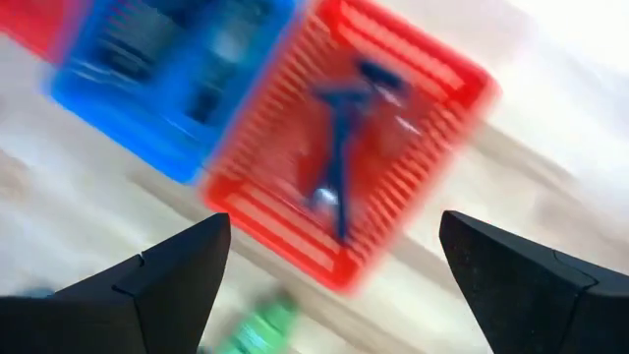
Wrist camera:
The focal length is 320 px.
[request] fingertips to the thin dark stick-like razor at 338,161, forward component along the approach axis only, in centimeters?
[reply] approximately 13.1 centimeters
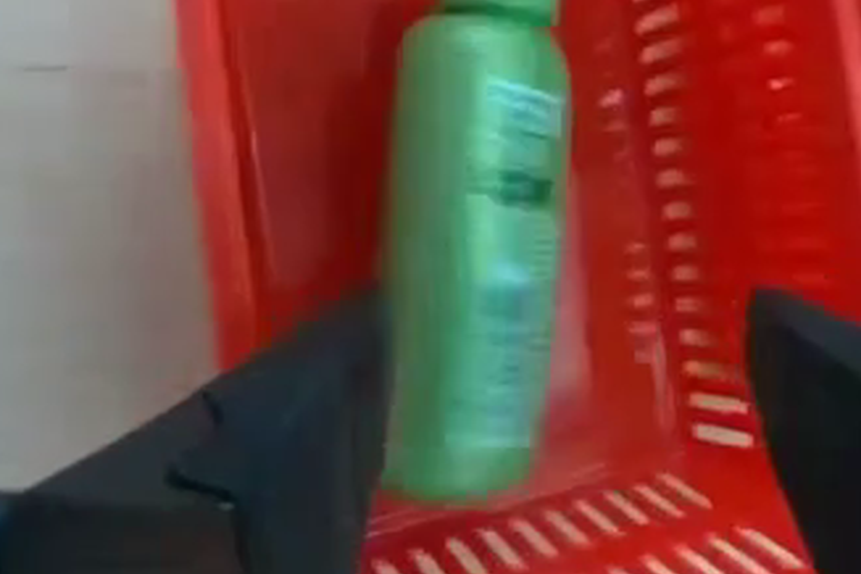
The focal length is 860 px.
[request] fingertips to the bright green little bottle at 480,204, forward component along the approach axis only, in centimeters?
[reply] approximately 3.5 centimeters
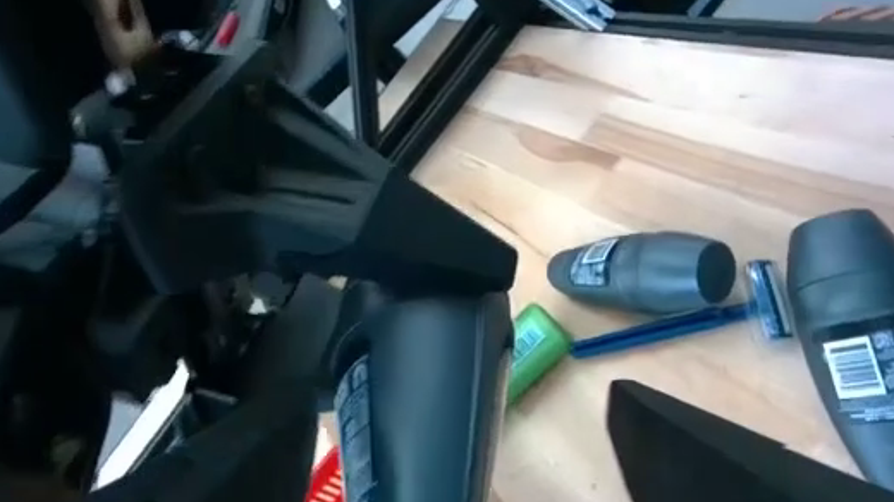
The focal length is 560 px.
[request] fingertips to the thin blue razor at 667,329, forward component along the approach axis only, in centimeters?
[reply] approximately 18.0 centimeters
